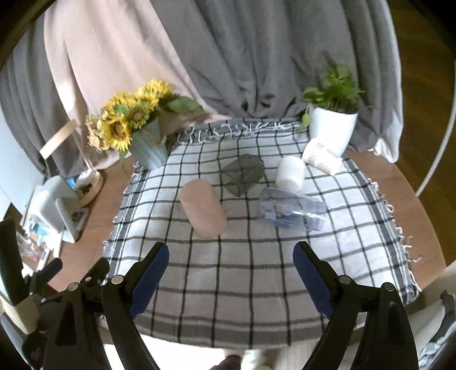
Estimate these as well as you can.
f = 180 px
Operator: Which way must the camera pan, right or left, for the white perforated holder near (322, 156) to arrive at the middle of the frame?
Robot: Right.
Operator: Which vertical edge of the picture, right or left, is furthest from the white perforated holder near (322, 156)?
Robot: Left.
